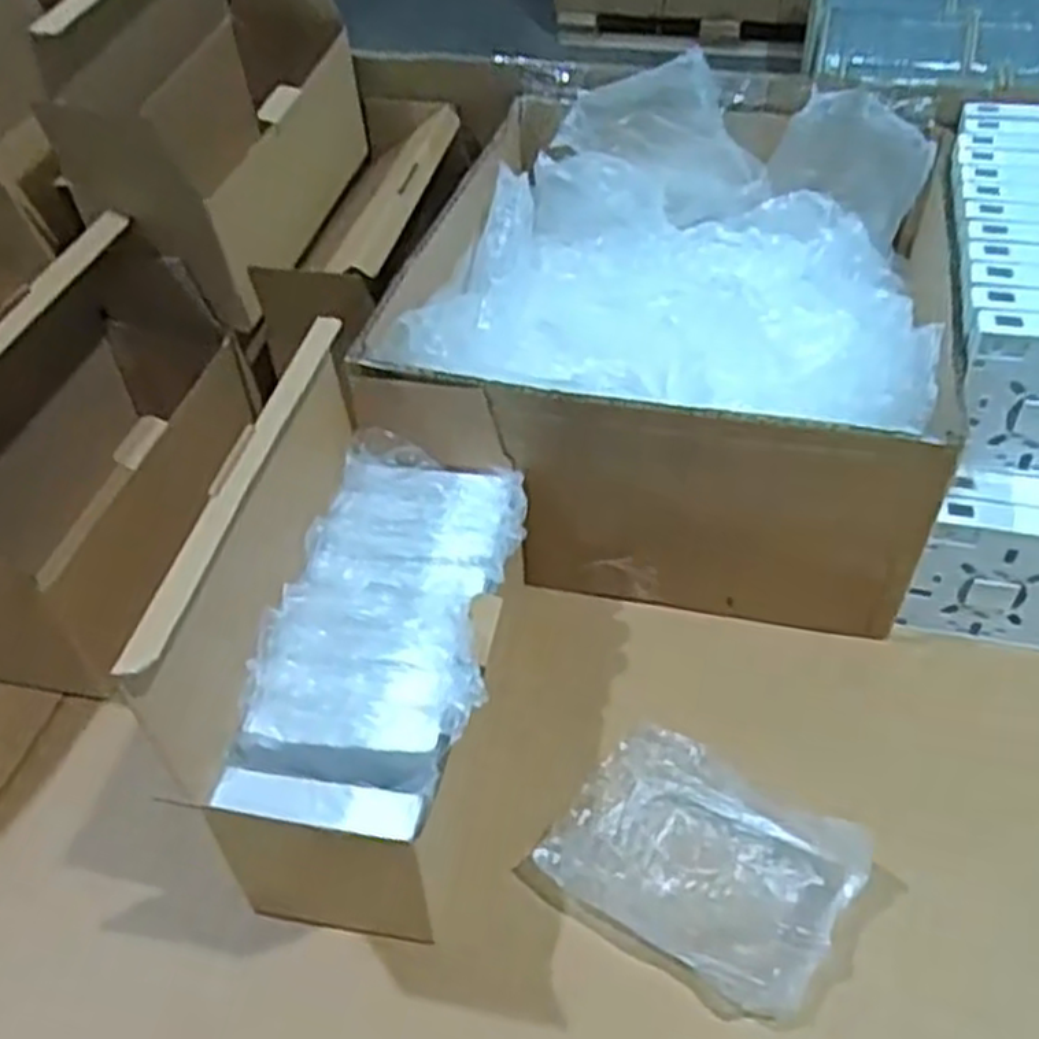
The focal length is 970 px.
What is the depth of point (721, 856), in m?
0.443
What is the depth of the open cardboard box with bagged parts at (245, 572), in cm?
45.4
